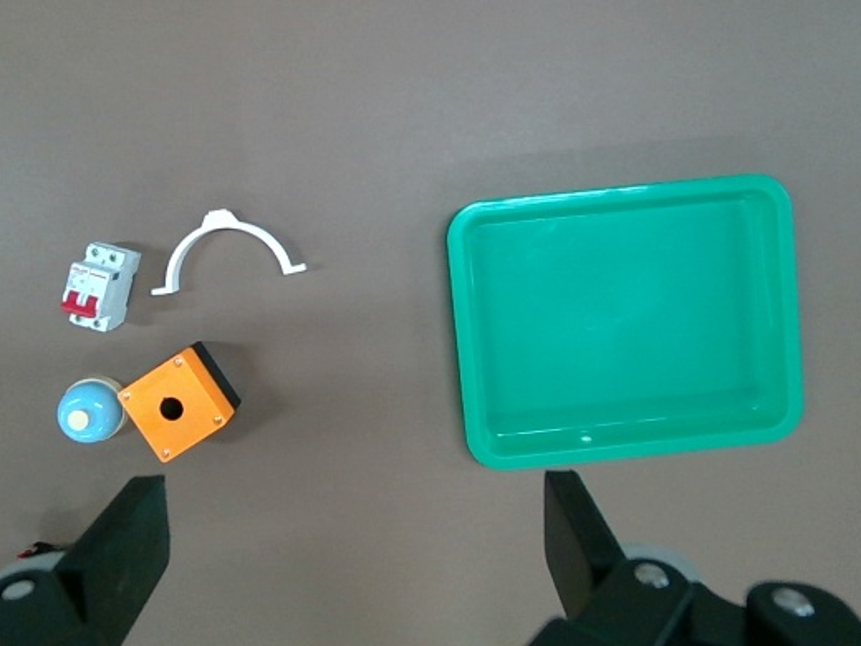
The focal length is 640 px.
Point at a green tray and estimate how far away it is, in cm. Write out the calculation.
Position in the image: (628, 315)
Opposite edges: (458, 339), (797, 304)
Size in the image = sqrt((797 - 458)^2 + (339 - 304)^2) = 341 px
True size: about 33.2 cm
Depth = focal length * true size / size in the image = 640 * 33.2 / 341 = 62.3 cm
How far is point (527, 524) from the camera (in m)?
0.66
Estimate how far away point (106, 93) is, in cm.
62.3
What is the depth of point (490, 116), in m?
0.63
